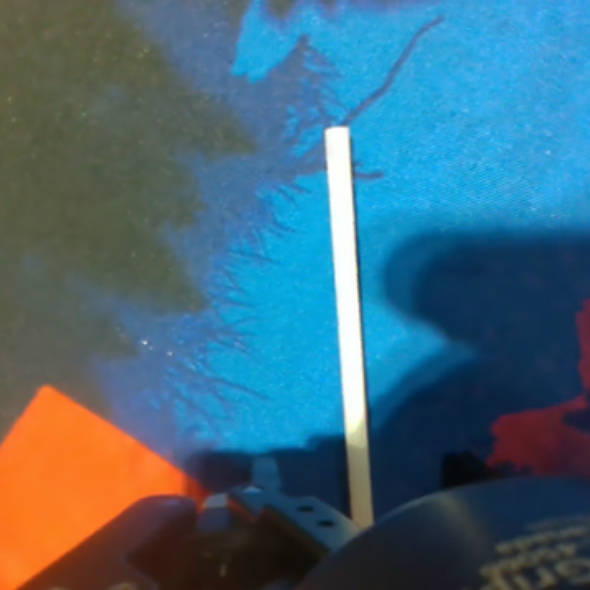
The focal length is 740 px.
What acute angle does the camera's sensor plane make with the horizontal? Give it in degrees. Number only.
3
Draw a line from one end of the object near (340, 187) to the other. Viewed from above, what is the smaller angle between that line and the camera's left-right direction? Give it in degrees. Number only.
86
